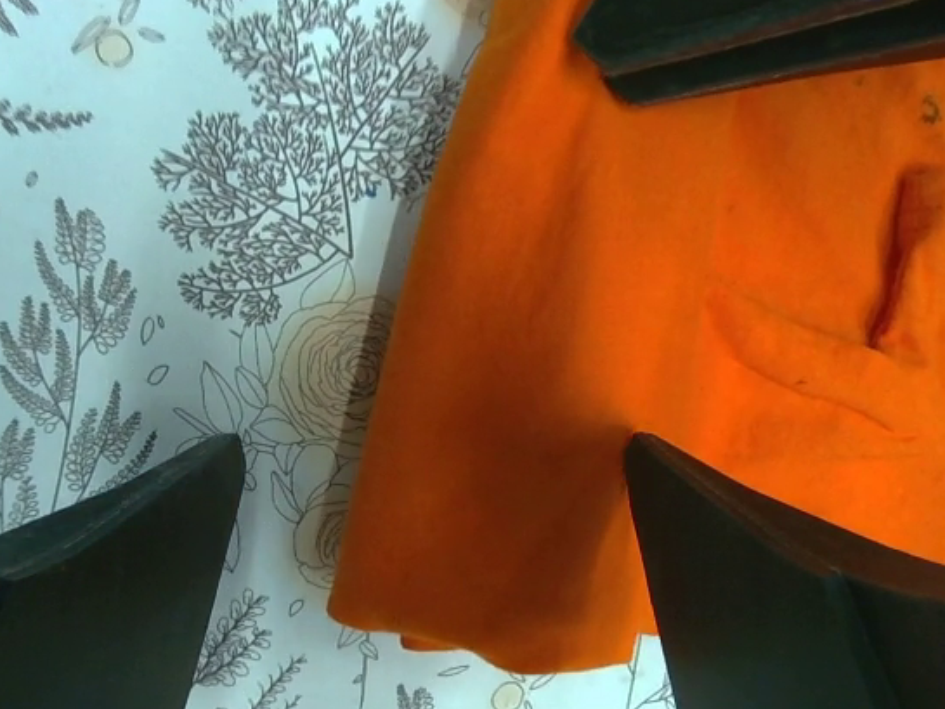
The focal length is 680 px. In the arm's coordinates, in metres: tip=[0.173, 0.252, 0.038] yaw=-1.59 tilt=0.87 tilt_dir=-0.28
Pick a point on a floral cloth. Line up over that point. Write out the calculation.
Floral cloth: at (163, 148)
Where the gripper would land: (433, 450)
Offset right in the picture ≈ -0.056 m
Offset up in the picture ≈ 0.067 m
Picture right, in the arm's axes = (cos(yaw), sin(yaw)) = (cos(-1.59), sin(-1.59)) = (-0.019, -1.000)
Picture up, in the arm's axes = (-sin(yaw), cos(yaw)) = (1.000, -0.019)
Move = offset right * picture right + offset up * picture up = -0.056 * (-0.019, -1.000) + 0.067 * (1.000, -0.019) = (0.068, 0.055) m
New position = tip + move = (0.173, 0.252) + (0.068, 0.055) = (0.241, 0.307) m
Distance to move = sqrt(0.068^2 + 0.055^2) = 0.087 m
Lined up to begin with (within 0.02 m)? 0.087 >= 0.02, so no
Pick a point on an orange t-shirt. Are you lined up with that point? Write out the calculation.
Orange t-shirt: at (637, 281)
Where the gripper would land: (433, 450)
Offset right in the picture ≈ 0.045 m
Offset up in the picture ≈ 0.037 m
Picture right, in the arm's axes = (cos(yaw), sin(yaw)) = (cos(-1.59), sin(-1.59)) = (-0.019, -1.000)
Picture up, in the arm's axes = (-sin(yaw), cos(yaw)) = (1.000, -0.019)
Move = offset right * picture right + offset up * picture up = 0.045 * (-0.019, -1.000) + 0.037 * (1.000, -0.019) = (0.036, -0.046) m
New position = tip + move = (0.173, 0.252) + (0.036, -0.046) = (0.209, 0.206) m
Distance to move = sqrt(0.036^2 + (-0.046)^2) = 0.058 m
Lined up (within 0.02 m)? 0.058 >= 0.02, so no
